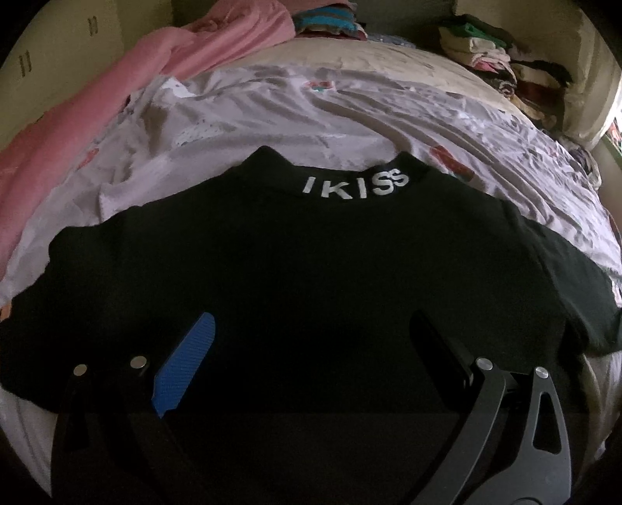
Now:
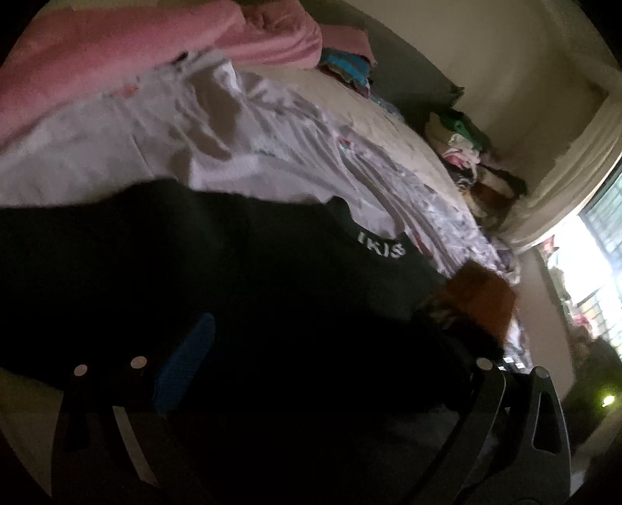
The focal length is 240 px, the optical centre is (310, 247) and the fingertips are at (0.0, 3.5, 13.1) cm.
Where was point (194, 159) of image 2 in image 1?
[101, 194]
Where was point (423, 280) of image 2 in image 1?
[453, 213]
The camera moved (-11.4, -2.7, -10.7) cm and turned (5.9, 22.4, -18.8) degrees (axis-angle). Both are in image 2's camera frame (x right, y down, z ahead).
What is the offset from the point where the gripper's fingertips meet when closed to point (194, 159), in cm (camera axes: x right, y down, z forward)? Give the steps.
Match in image 1: (101, 194)
Lens distortion: too large to triangulate
Depth ≈ 19.3 cm
Right of the camera ≈ -10.8 cm
Down from the camera ≈ -8.2 cm
From the fingertips = (right, down, depth) − fingertips = (-10.8, -8.2, 19.3) − (0.0, 3.5, 13.1) = (-10.8, -11.7, 6.2) cm
If I closed now, would that point be between the fingertips? no
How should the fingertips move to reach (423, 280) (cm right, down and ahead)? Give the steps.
Match in image 1: (453, 213)
Lens distortion: noticeable, but triangulation still works here
With the camera's turn undone = (453, 213) rotated by (-5.9, -22.4, 18.8) degrees = (346, 268)
Parallax in x = 346 − 423 = -77 px
Pixels from centre = 346 − 310 = 36 px
Depth = (focal length × move right − pixels from centre × move ahead) / parallax = (240 × (-11.4) − 36 × (-10.7)) / (-77) = (-2736 − (-385.2)) / (-77) = -2350.8 / (-77) = 30.5 cm
Right of the camera ≈ 15.6 cm
Down from the camera ≈ 4.5 cm
From the fingertips = (right, down, depth) − fingertips = (15.6, 4.5, 30.5) − (0.0, 3.5, 13.1) = (15.6, 1.0, 17.4) cm
If I closed now, would that point be between the fingertips? no
